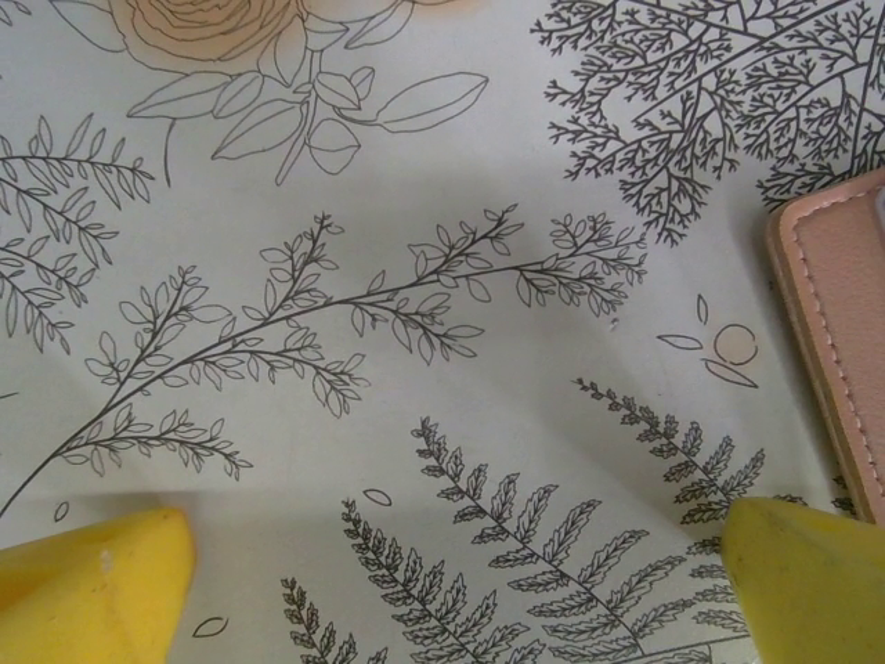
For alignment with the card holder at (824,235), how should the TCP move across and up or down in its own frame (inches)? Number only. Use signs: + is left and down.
[-2.4, -1.9]
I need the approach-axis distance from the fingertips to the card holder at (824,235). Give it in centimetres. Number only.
1.6
